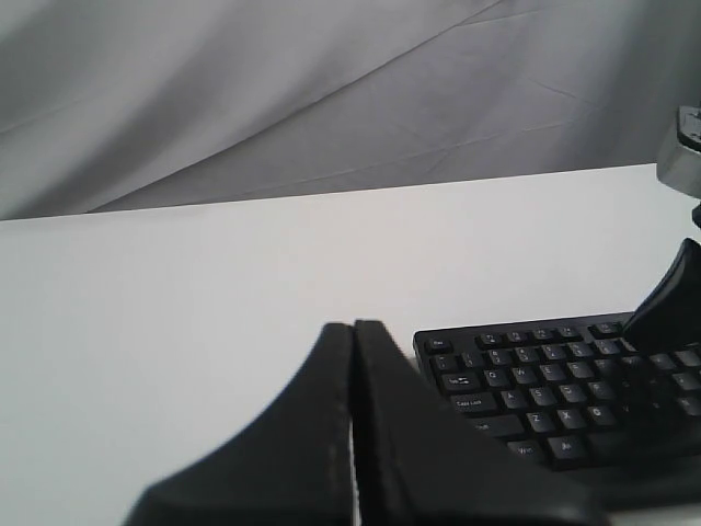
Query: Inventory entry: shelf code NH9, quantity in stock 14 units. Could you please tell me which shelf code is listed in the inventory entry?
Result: Shelf code NH9.
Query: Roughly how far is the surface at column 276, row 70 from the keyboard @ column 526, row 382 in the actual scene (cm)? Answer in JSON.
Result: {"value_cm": 70.2}
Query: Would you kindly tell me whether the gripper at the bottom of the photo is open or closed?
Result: The gripper appears closed, with its two dark fingers meeting.
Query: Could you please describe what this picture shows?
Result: A black keyboard lies on a white table in front of a pale, draped backdrop, with a dark gripper at the bottom and part of a grey and black device at the right edge.
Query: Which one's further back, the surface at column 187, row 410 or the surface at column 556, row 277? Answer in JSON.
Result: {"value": "surface at column 556, row 277"}
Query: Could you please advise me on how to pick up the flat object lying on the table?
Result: Grip the keyboard by its edges and lift it gently, so that no keys are pressed.
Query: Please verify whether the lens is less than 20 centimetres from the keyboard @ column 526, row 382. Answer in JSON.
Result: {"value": false}
